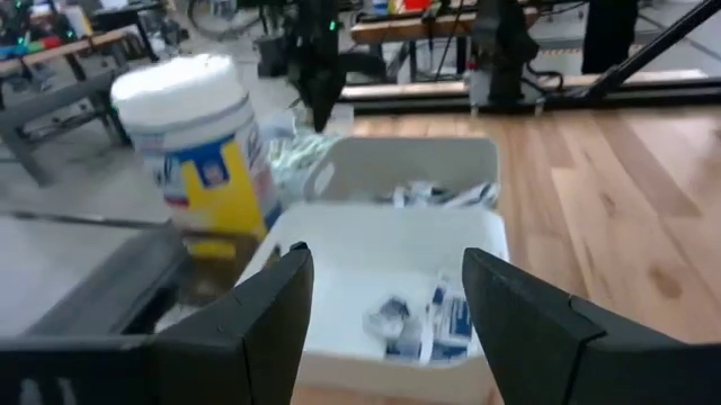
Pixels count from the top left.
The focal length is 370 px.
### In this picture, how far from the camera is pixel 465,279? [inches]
4.2 inches

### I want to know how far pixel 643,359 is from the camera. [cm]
4.9 centimeters

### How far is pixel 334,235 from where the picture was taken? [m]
0.360 meters

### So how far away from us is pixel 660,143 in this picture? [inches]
19.8 inches

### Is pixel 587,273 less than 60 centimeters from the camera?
Yes

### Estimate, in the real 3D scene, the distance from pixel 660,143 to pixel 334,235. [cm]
48.1 centimeters

